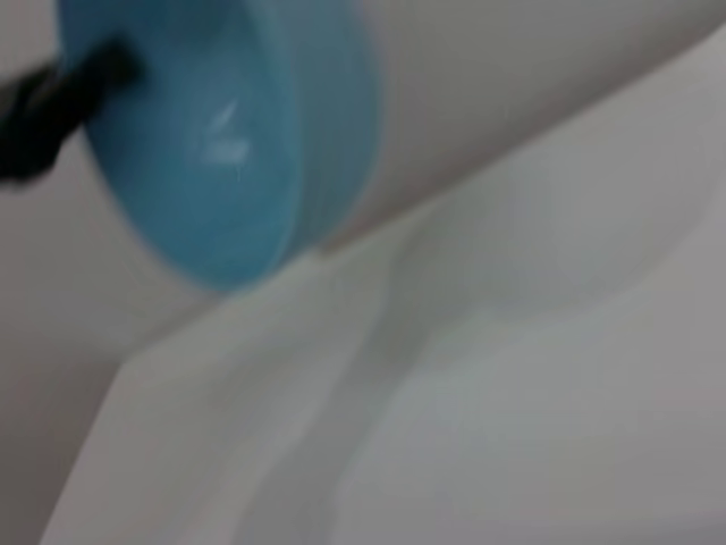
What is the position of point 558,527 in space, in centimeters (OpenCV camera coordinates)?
(8.2, 11.1, 30.4)

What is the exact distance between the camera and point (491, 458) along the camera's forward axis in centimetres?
34.7

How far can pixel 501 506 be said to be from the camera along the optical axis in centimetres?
33.0

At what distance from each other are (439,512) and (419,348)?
10.4cm

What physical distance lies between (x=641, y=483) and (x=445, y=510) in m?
0.105

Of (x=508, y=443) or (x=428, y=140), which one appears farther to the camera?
(x=428, y=140)

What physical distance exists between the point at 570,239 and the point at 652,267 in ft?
0.183

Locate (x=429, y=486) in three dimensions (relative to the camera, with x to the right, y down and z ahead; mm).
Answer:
(31, 114, 369)

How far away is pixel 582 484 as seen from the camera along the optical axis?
1.001 ft

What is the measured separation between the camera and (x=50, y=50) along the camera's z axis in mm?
452

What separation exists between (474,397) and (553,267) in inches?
3.27

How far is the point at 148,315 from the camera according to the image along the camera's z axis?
0.712m

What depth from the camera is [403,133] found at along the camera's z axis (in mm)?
478

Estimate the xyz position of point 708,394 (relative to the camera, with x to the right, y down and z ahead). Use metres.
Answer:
(0.138, 0.049, 0.284)

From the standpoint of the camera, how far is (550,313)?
0.362 meters

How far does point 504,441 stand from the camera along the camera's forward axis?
1.137ft

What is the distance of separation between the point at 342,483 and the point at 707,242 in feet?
0.804

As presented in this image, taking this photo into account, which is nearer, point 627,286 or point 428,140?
point 627,286

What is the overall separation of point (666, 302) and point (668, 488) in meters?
0.084

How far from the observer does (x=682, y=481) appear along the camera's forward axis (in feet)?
0.903
